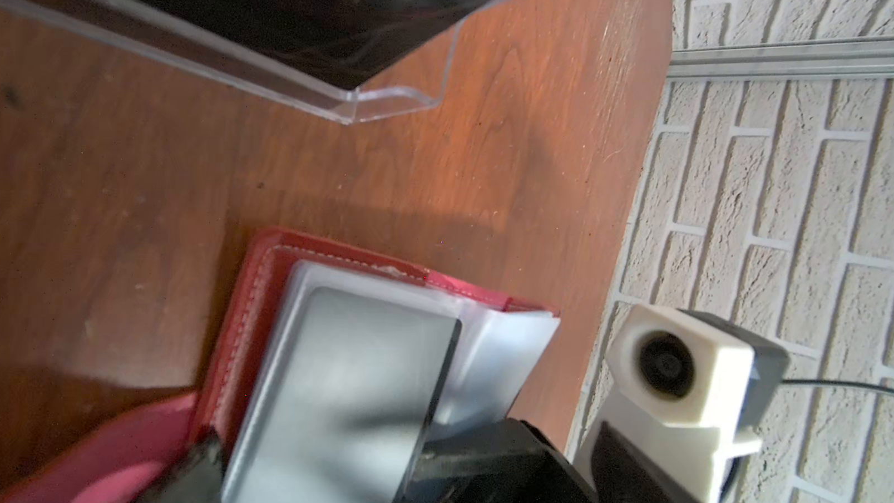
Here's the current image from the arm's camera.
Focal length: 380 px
**How far should the hand move laterally to line up with the red cover @ x=94, y=478, in mm? Leave out the unit. Use signs: + is right.**
-60

**In this picture, how far from the camera is the red cover @ x=94, y=478, in mm? Leave out the unit.**
72

